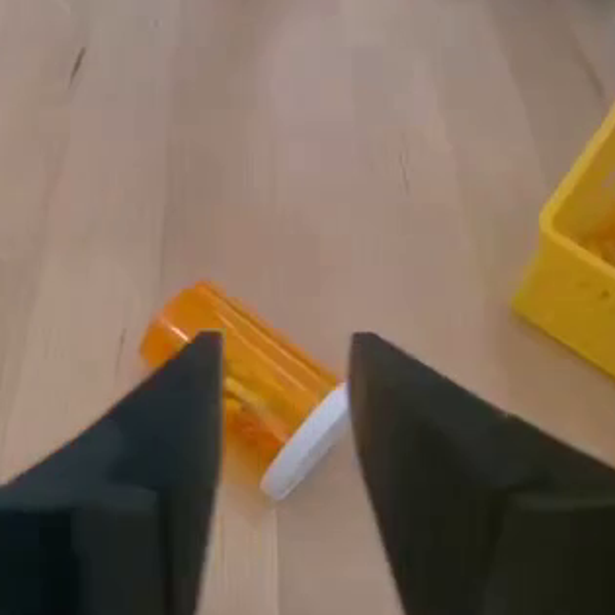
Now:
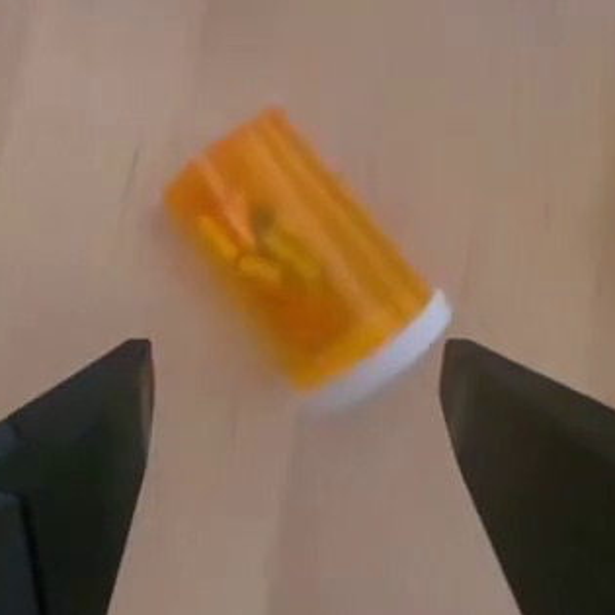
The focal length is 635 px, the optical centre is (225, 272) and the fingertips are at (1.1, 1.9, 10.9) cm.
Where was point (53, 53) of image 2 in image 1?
[59, 280]
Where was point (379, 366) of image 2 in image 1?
[306, 432]
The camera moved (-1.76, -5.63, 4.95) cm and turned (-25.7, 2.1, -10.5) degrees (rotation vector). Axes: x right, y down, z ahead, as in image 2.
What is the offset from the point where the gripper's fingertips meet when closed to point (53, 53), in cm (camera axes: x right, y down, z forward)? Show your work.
Match in image 1: (59, 280)
Lens distortion: small
Without the rotation = (59, 280) rotated by (25.7, -2.1, 10.5) degrees = (43, -63)
Shift in y = -63 - 53 = -116 px
Pixels from centre = -63 - 272 = -335 px
Depth = (focal length * move down - pixels from centre * move ahead) / shift = (635 * (-5.63) - (-335) * 4.95) / (-116) = (-3575.05 - (-1658.25)) / (-116) = -1916.8 / (-116) = 16.5 cm
Right of the camera = (x - centre x) * depth / focal length = (53 - 225) * 16.5 / 635 = -4.5 cm
Down from the camera = (y - centre y) * depth / focal length = (53 - 272) * 16.5 / 635 = -5.7 cm
Offset = (right, down, depth) - fingertips = (-4.5, -5.7, 16.5) - (1.1, 1.9, 10.9) = (-5.6, -7.6, 5.6) cm
Is that point where the fingertips would close? no
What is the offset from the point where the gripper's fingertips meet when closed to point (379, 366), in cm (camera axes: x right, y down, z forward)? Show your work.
Match in image 1: (306, 432)
Lens distortion: small
Without the rotation = (306, 432) rotated by (25.7, -2.1, 10.5) degrees = (277, 154)
Shift in y = 154 - 366 = -212 px
Pixels from centre = 154 - 272 = -118 px
Depth = (focal length * move down - pixels from centre * move ahead) / shift = (635 * (-5.63) - (-118) * 4.95) / (-212) = (-3575.05 - (-584.1)) / (-212) = -2990.95 / (-212) = 14.1 cm
Right of the camera = (x - centre x) * depth / focal length = (379 - 225) * 14.1 / 635 = 3.4 cm
Down from the camera = (y - centre y) * depth / focal length = (366 - 272) * 14.1 / 635 = 2.1 cm
Offset = (right, down, depth) - fingertips = (3.4, 2.1, 14.1) - (1.1, 1.9, 10.9) = (2.3, 0.2, 3.2) cm
Is that point where the fingertips would close? no
